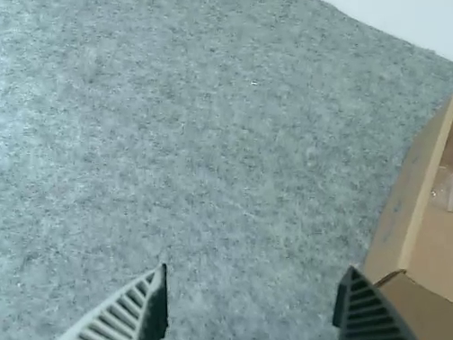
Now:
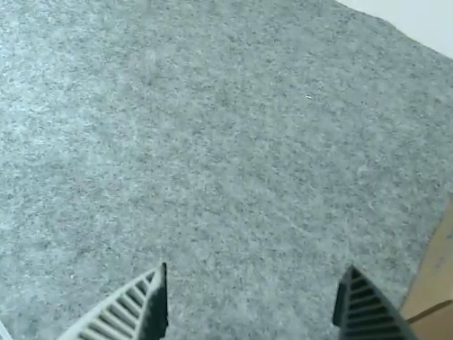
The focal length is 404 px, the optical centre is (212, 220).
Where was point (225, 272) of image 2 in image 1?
[178, 266]
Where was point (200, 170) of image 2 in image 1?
[148, 165]
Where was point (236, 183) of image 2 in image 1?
[186, 175]
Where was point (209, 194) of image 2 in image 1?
[159, 189]
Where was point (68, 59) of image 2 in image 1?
[4, 62]
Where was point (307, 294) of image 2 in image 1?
[263, 279]
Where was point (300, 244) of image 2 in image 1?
[253, 230]
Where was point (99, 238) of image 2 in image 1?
[46, 243]
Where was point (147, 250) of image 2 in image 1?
[97, 250]
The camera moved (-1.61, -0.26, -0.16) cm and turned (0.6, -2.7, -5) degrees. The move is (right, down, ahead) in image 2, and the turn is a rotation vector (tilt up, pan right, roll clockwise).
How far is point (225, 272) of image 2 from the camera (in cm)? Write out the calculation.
Same point in image 1: (178, 266)
Lens distortion: small
With the camera's turn undone = (178, 266) rotated by (-0.6, 2.7, 5) degrees = (193, 268)
Shift in x = 193 - 225 = -32 px
Pixels from centre = 193 - 212 = -19 px
Depth = (focal length × move right - pixels from centre × move ahead) / shift = (404 × (-1.61) - (-19) × (-0.16)) / (-32) = (-650.44 - 3.04) / (-32) = -653.48 / (-32) = 20.4 cm
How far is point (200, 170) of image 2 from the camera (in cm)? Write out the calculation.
Same point in image 1: (148, 165)
Lens distortion: small
With the camera's turn undone = (148, 165) rotated by (-0.6, 2.7, 5) degrees = (172, 165)
Shift in x = 172 - 200 = -28 px
Pixels from centre = 172 - 212 = -40 px
Depth = (focal length × move right - pixels from centre × move ahead) / shift = (404 × (-1.61) - (-40) × (-0.16)) / (-28) = (-650.44 - 6.4) / (-28) = -656.84 / (-28) = 23.5 cm
